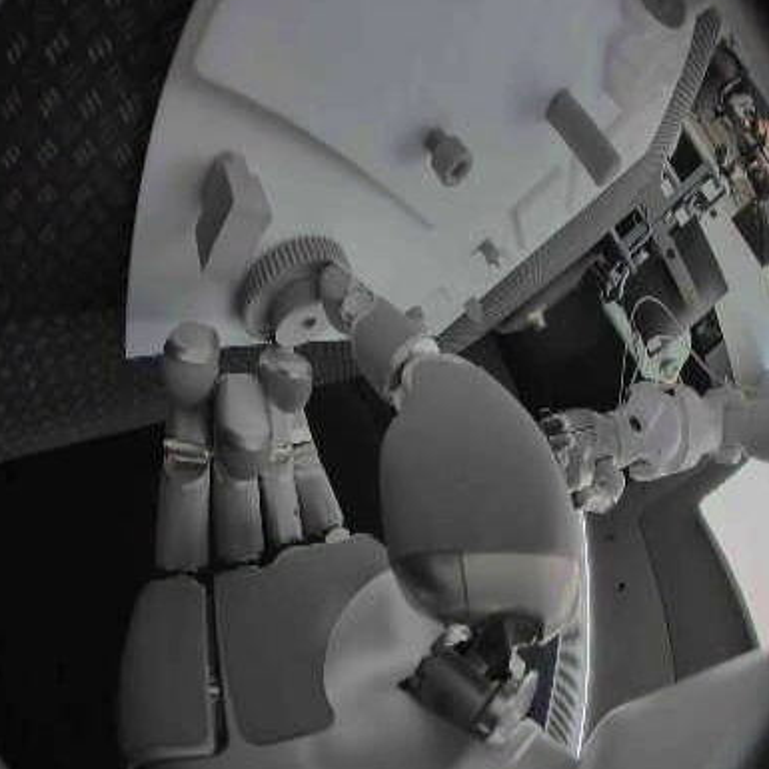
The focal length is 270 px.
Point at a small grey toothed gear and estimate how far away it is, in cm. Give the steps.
Location: (292, 262)
Opposite edges: (242, 316), (332, 240)
Size in pixels = √((332 − 242)² + (316 − 240)²) = 118 px
Real size ≈ 4.9 cm
Depth = focal length × real size ÷ size in pixels = 270 × 4.9 ÷ 118 = 11.2 cm
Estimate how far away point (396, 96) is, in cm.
6.0
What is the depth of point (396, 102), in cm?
6.2
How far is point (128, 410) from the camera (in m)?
0.145
